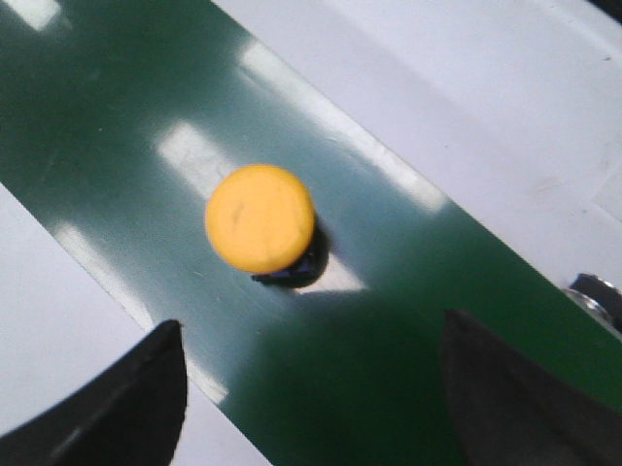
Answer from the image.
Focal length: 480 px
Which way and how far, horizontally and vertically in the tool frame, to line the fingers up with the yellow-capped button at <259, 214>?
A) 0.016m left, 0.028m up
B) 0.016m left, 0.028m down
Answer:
A)
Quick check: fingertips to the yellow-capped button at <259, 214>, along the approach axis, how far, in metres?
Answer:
0.022m
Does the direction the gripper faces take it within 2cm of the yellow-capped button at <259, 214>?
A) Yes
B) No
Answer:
B)
